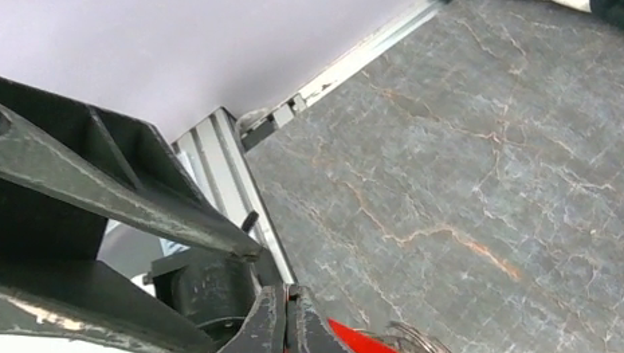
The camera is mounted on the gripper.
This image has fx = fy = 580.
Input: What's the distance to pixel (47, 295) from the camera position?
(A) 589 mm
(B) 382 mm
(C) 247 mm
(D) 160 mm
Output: D
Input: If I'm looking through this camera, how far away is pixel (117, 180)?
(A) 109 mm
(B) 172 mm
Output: B
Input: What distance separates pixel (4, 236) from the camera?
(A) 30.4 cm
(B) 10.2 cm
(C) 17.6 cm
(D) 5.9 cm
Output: C
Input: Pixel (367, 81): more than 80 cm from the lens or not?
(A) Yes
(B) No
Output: B
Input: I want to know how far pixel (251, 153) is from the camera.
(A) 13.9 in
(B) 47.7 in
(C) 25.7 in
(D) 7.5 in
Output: C
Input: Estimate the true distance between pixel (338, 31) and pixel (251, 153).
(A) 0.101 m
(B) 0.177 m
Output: B
